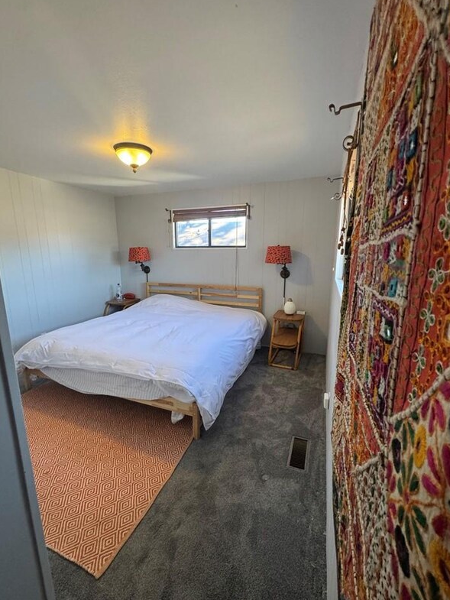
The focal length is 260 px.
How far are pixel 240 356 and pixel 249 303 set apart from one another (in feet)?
4.72

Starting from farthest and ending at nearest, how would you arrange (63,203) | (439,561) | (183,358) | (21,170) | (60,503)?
(63,203)
(21,170)
(183,358)
(60,503)
(439,561)

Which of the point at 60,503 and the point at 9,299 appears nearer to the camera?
the point at 60,503

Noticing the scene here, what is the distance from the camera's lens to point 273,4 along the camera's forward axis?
1014mm

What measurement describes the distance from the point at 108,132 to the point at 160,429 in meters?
2.45

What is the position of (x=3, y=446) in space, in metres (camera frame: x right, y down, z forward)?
(-0.49, 0.33, 0.55)

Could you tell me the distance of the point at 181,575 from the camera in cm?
120

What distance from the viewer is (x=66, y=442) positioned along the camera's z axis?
6.54ft

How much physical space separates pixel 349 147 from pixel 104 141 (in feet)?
6.32

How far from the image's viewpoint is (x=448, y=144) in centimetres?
30

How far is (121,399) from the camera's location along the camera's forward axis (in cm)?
259

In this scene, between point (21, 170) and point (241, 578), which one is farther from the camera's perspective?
point (21, 170)

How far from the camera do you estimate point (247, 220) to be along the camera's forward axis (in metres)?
3.75

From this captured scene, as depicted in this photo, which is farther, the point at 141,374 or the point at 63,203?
the point at 63,203

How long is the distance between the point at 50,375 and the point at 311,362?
299 cm

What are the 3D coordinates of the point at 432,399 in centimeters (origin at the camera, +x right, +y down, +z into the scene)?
(22, 10, 27)

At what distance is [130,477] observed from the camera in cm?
170

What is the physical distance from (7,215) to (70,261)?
0.95m

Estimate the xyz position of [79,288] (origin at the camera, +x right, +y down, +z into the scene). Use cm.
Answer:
(-229, -18, 397)

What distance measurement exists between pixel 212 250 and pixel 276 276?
106 cm

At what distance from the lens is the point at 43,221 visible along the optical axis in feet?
11.2

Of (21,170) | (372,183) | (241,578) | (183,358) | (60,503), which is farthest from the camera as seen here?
(21,170)

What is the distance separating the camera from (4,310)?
1.83 feet
